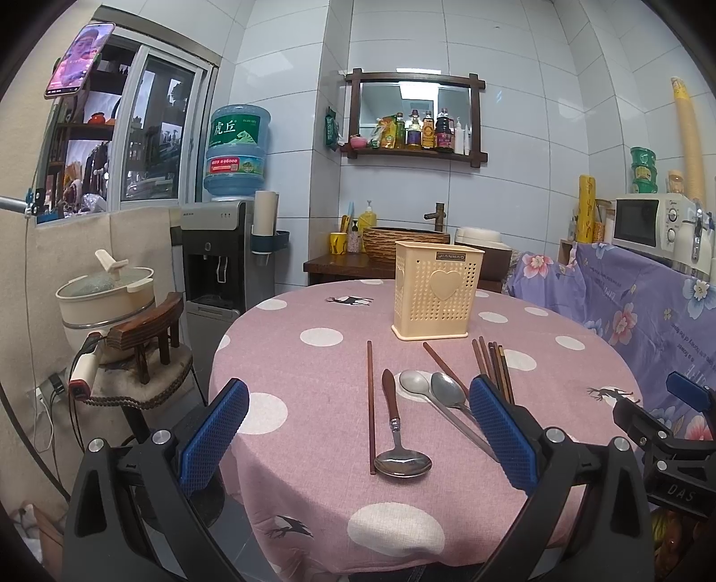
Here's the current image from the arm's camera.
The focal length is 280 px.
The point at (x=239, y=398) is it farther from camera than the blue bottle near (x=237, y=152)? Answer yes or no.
No

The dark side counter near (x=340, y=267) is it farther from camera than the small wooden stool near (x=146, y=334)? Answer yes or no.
Yes

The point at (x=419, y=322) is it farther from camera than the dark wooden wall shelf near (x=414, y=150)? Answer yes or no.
No

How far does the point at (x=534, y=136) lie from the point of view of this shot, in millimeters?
1083 mm, roughly.

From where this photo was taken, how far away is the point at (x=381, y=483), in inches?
7.2 in from the camera.

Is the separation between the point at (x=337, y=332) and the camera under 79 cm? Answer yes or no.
Yes

